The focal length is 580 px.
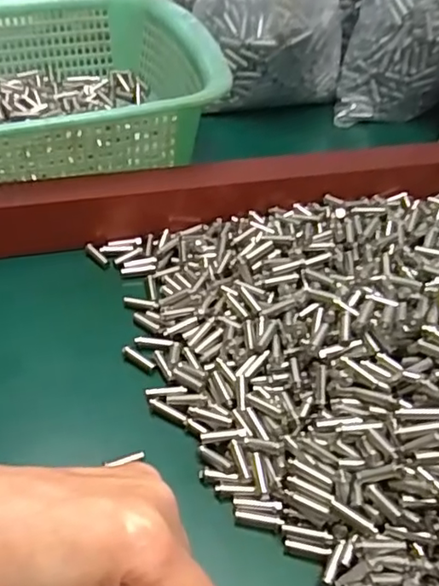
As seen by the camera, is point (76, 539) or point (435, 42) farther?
point (435, 42)

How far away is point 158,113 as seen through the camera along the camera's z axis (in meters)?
0.360

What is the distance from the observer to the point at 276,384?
0.297m

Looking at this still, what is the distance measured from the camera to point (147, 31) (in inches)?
19.78

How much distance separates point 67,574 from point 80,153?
27.2 cm

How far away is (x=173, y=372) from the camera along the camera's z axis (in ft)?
0.975

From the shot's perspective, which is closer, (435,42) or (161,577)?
(161,577)

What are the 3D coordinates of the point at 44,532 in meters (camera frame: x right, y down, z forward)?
(-0.054, 0.074, 0.167)

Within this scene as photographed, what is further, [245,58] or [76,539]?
[245,58]

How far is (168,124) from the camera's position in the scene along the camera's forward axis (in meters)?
0.381

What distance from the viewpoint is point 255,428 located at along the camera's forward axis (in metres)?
0.272

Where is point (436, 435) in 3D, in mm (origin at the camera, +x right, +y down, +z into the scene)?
(87, 59, 237)

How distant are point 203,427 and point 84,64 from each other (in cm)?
38.7

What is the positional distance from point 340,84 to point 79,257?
1.016ft

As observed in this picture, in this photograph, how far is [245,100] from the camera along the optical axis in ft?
1.713

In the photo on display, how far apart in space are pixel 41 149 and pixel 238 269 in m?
0.141

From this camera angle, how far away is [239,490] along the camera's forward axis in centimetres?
25.3

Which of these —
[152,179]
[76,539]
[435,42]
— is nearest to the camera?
[76,539]

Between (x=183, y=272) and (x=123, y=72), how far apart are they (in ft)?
0.811

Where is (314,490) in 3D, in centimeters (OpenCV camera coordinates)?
(4.0, 8.5, 24.1)

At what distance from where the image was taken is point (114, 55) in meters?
0.534

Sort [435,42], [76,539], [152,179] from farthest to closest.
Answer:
[435,42]
[152,179]
[76,539]
